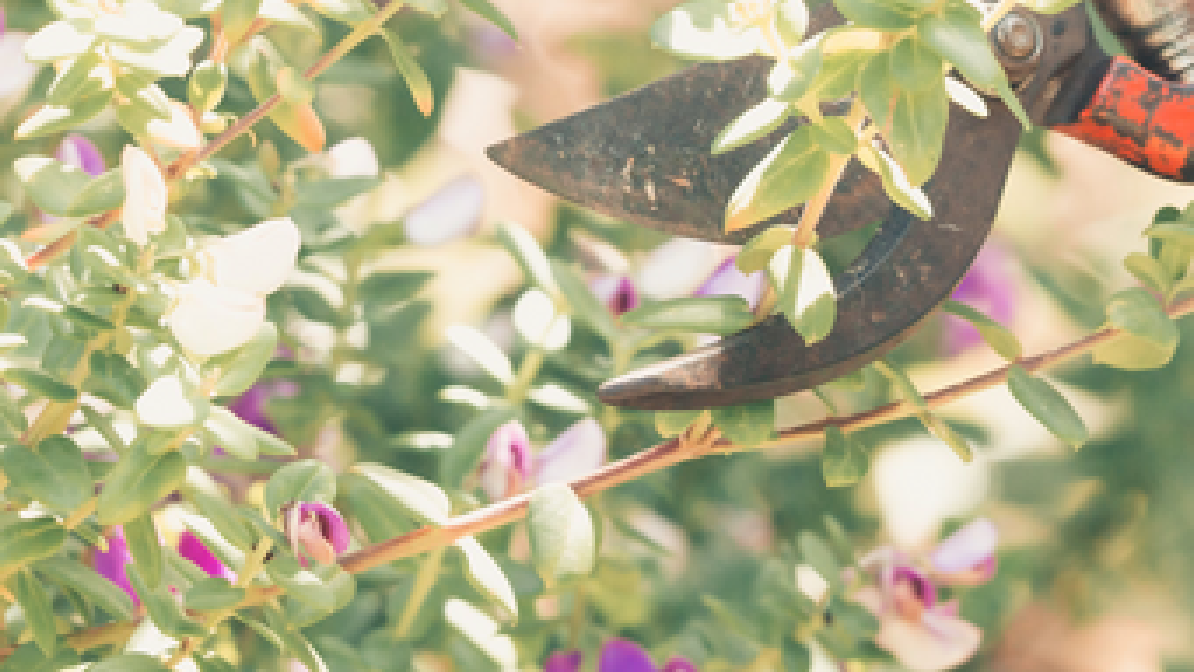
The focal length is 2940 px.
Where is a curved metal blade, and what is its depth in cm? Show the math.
Location: (863, 292)
Edges: (621, 407), (1017, 148)
Size in pixels = √((1017 − 621)² + (407 − 148)²) = 473 px
True size ≈ 7.0 cm
Depth = focal length × true size ÷ size in pixels = 2940 × 7.0 ÷ 473 = 43.5 cm
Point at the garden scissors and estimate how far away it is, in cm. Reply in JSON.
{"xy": [1069, 54], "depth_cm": 46.6}
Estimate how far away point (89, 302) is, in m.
0.369
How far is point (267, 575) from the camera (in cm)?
38.2
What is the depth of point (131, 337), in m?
0.373
